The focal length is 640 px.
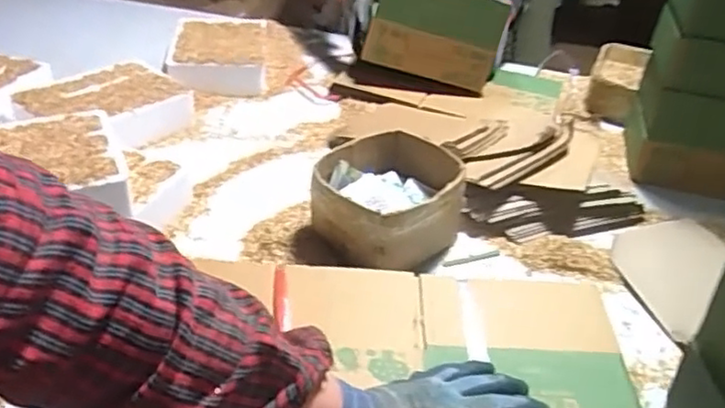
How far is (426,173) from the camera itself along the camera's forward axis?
0.932 metres

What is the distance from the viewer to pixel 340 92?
1.272m

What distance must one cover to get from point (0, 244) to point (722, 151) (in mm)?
1067

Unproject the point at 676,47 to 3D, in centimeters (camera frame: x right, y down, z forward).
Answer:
(49.1, -24.5, 97.8)

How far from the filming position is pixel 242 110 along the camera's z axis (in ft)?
4.088

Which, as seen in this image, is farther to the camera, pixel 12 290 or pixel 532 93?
pixel 532 93

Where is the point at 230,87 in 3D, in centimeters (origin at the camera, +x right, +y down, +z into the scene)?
(-25.7, -22.8, 125.9)

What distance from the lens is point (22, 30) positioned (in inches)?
67.78

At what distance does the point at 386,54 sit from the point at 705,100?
563 millimetres

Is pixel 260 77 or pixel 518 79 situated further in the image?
pixel 518 79

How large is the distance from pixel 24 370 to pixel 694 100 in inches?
39.89

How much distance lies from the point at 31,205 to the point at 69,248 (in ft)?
0.101

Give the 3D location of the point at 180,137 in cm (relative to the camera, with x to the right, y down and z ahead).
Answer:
(-32.3, -11.9, 115.1)

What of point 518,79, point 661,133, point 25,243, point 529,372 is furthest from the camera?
point 518,79

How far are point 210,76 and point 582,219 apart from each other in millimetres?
740

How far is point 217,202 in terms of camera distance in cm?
99.9

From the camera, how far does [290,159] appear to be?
1.113 meters

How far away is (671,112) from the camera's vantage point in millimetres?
1038

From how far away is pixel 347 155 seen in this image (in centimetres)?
93.6

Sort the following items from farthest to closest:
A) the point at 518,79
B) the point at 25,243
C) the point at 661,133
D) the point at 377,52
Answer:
the point at 518,79
the point at 377,52
the point at 661,133
the point at 25,243

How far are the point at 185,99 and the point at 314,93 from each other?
26.9 cm

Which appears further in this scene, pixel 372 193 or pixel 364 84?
pixel 364 84

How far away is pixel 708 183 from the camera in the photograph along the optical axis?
1.076m
